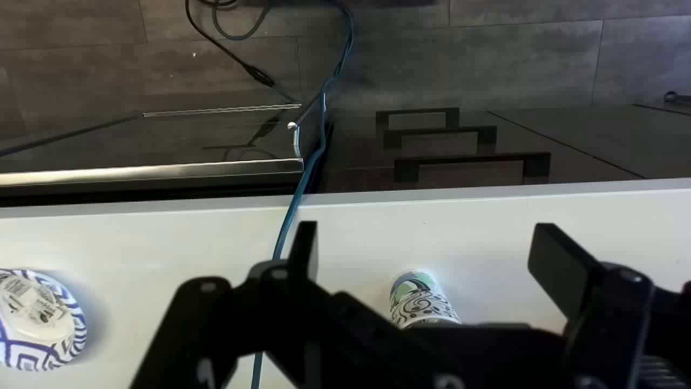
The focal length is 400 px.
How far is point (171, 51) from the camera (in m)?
1.26
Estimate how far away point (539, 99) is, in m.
1.33
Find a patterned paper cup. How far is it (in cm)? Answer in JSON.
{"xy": [421, 302], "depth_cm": 40.2}
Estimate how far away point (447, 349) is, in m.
0.09
